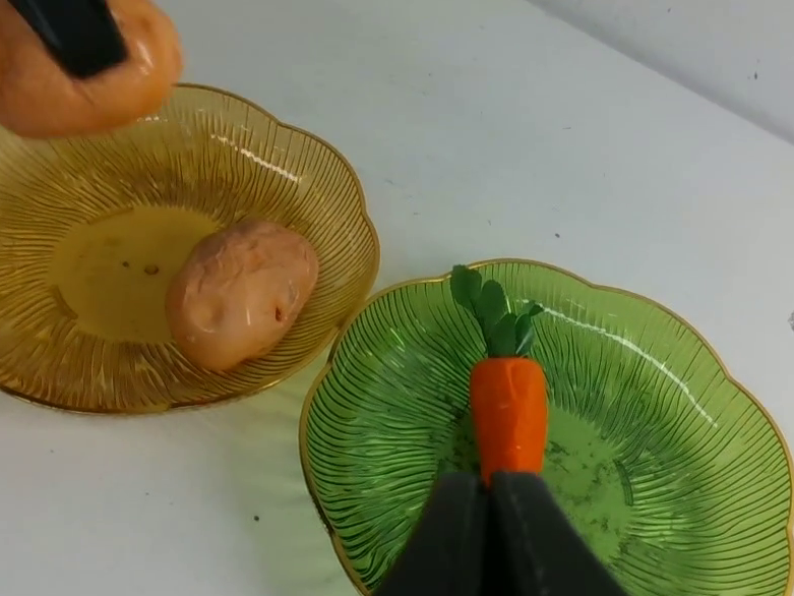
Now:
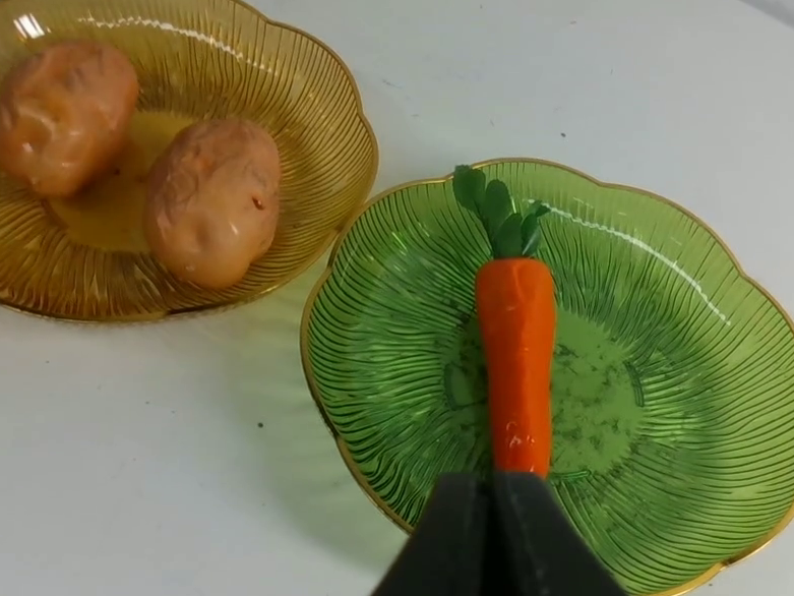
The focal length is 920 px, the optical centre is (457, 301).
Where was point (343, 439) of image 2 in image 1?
[337, 535]
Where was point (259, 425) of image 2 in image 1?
[256, 517]
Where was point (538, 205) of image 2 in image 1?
[532, 305]
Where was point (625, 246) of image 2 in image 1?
[616, 347]
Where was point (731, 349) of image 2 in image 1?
[718, 450]
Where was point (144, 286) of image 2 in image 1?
[150, 377]
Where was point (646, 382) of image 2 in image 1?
[635, 482]
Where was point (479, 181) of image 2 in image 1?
[475, 281]
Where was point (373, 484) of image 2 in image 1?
[366, 581]
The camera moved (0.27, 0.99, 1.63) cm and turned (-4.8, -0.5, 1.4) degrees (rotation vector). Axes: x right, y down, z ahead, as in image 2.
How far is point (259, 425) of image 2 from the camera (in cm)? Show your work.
Match in image 1: (256, 517)
Lens distortion: small
Corrected for the turn = (256, 517) rotated by (4.8, 0.5, -1.4) degrees = (272, 441)
Disparity in y = 441 - 425 = 16 px
Pixels from centre = 441 - 301 = 140 px
Depth = (focal length * move down - pixels from centre * move ahead) / disparity = (920 * 0.99 - 140 * 1.63) / 16 = (910.8 - 228.2) / 16 = 682.6 / 16 = 42.7 cm
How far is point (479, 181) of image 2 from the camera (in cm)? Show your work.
Match in image 1: (475, 281)
Lens distortion: small
Corrected for the turn = (475, 281) rotated by (4.8, 0.5, -1.4) degrees = (482, 203)
Disparity in y = 203 - 181 = 22 px
Pixels from centre = 203 - 301 = -98 px
Depth = (focal length * move down - pixels from centre * move ahead) / disparity = (920 * 0.99 - (-98) * 1.63) / 22 = (910.8 - (-159.74)) / 22 = 1070.54 / 22 = 48.7 cm
